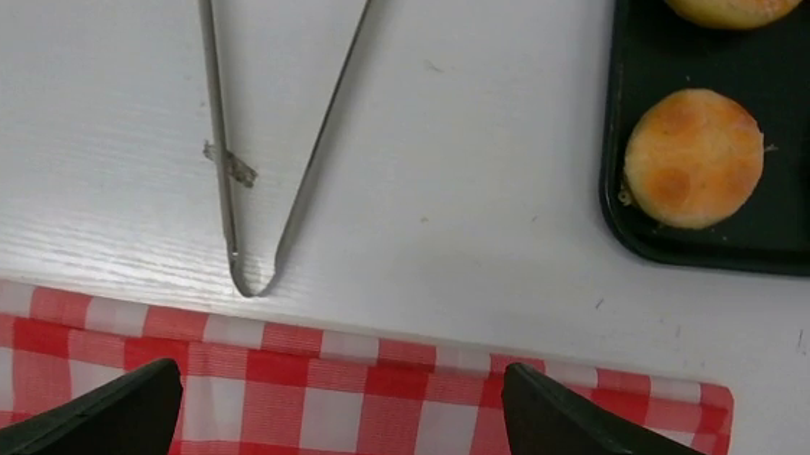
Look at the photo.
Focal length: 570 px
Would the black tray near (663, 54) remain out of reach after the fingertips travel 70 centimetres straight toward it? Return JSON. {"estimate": false}
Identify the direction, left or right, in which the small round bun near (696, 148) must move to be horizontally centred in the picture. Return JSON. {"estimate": "left"}
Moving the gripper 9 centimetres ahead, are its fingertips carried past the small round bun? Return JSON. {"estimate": false}
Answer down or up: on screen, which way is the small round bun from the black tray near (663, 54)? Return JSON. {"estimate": "down"}
